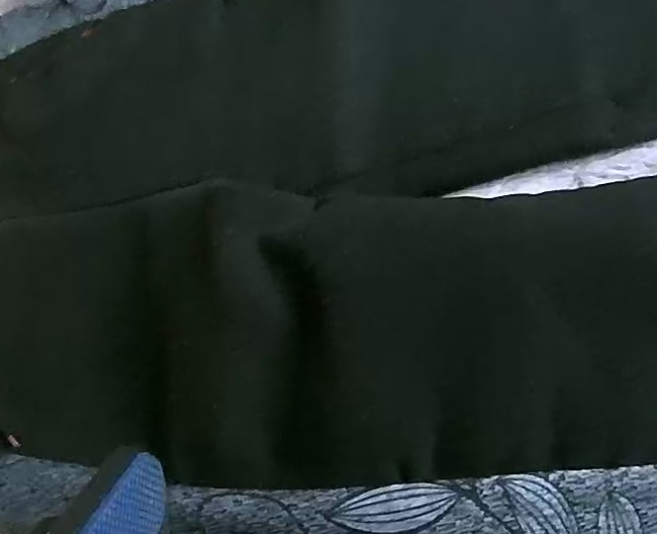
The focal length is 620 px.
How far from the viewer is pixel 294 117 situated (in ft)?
1.029

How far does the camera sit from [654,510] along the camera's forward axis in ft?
0.659

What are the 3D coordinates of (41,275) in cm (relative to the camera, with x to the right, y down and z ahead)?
(-16.1, 0.4, 32.3)

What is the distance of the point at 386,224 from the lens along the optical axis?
0.240m

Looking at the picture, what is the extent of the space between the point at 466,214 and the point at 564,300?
4.9 cm

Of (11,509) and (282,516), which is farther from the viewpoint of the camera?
(11,509)

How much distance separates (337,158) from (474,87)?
7.6 centimetres

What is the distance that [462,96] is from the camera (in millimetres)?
292

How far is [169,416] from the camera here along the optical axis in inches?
10.55

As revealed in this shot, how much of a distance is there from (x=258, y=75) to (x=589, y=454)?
0.821 ft

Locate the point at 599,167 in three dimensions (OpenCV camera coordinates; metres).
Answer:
(0.122, -0.046, 0.263)

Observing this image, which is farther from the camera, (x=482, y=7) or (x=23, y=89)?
(x=23, y=89)

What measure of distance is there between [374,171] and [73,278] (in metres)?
0.167

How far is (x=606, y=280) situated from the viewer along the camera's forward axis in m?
0.215

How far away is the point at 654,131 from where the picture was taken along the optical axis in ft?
0.840

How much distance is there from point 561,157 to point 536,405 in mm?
120

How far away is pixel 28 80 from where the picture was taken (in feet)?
1.292

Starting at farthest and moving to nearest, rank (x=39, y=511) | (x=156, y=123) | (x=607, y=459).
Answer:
(x=156, y=123) > (x=39, y=511) > (x=607, y=459)

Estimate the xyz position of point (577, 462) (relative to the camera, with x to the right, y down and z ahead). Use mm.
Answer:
(92, 74, 214)

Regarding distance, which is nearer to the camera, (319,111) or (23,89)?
(319,111)

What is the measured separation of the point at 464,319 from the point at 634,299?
0.065 meters

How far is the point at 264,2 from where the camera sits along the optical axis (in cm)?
34.6

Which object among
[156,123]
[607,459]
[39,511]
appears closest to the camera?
[607,459]
